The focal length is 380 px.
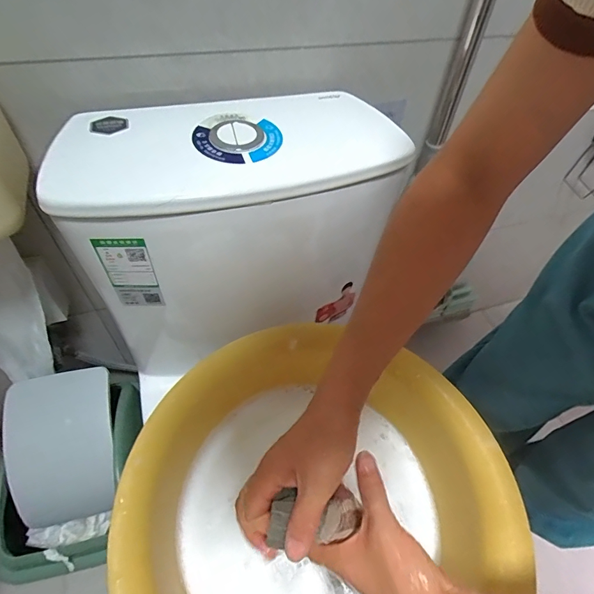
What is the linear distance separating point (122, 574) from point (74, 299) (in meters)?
0.45

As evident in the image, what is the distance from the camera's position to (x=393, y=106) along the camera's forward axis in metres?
0.55

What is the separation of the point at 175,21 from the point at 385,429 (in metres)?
0.55

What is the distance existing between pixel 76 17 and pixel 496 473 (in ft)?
1.93

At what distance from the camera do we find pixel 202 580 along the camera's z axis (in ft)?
1.24

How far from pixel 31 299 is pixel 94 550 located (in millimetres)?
356

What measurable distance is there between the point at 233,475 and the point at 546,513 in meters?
0.53

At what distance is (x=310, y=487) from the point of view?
0.28 metres

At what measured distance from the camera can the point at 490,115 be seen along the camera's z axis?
27.4 cm

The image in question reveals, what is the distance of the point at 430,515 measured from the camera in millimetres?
433

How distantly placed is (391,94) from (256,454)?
0.52m

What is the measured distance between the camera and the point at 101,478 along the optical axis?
0.58 metres

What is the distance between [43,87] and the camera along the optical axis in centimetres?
38.8

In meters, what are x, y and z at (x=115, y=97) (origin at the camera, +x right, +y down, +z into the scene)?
(-0.209, -0.229, 0.440)

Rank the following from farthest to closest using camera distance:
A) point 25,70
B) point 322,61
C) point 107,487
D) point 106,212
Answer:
point 107,487
point 322,61
point 25,70
point 106,212

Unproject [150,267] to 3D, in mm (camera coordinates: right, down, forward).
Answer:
(-152, -31, 397)

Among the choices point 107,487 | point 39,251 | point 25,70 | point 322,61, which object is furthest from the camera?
point 107,487

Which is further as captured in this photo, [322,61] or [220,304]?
[220,304]

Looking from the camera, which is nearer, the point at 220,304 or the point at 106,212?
the point at 106,212

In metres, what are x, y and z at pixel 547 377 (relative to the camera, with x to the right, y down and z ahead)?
(0.334, 0.108, 0.510)

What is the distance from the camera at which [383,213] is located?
1.945ft

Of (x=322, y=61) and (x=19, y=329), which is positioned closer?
(x=322, y=61)

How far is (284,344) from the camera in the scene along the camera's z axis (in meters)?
0.45
